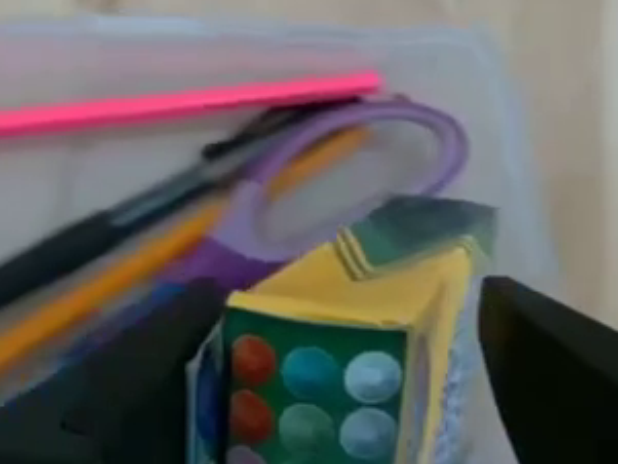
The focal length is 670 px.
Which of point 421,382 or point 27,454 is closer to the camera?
point 27,454

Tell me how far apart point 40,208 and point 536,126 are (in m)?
0.172

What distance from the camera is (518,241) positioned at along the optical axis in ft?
0.760

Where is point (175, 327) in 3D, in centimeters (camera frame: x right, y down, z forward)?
(-1.7, 1.2, 8.5)

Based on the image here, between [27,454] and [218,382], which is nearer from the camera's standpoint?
[27,454]

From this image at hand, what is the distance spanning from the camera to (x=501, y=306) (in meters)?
0.099

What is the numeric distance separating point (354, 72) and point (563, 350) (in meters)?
0.150

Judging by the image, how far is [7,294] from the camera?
160 mm

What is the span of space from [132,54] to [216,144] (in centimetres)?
3.5

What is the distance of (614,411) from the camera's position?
7.2 centimetres

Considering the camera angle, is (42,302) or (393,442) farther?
(42,302)

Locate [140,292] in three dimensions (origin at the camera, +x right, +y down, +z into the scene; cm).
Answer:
(-4.5, 1.6, 17.6)

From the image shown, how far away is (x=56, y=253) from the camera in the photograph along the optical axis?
0.166 metres

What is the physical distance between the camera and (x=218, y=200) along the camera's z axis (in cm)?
18.8

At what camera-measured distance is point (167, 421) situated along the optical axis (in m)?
0.075

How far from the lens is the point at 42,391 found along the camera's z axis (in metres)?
0.067

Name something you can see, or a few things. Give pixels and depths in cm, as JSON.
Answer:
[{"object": "pink pen", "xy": [37, 120], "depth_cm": 16.9}]
